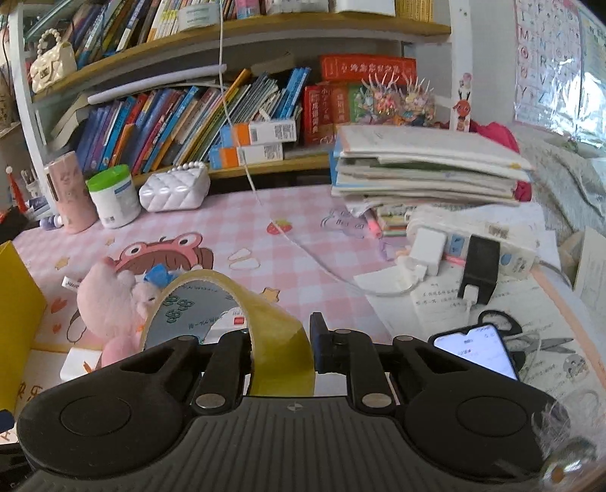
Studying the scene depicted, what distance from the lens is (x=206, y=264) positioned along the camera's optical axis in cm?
35.8

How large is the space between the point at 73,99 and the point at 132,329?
656 mm

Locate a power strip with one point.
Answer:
(456, 227)

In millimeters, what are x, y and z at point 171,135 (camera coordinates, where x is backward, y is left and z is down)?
(-539, 264, -251)

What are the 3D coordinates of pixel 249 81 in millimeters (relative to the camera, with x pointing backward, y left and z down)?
(-501, 89, -347)

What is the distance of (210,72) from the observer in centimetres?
46.0

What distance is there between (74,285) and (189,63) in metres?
0.508

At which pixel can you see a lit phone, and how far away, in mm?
(477, 350), 191 mm

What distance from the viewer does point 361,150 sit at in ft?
1.037

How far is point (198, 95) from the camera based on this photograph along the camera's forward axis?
0.499 m

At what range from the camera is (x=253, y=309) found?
99 mm

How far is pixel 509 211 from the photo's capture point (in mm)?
292

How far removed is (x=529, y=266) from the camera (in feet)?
0.804

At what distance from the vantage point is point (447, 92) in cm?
44.3

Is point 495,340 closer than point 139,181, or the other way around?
point 495,340

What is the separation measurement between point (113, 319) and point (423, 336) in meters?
0.298

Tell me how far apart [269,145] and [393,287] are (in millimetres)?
364

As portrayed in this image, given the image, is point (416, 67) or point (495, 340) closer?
point (495, 340)

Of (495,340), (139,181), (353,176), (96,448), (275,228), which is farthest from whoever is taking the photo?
(139,181)
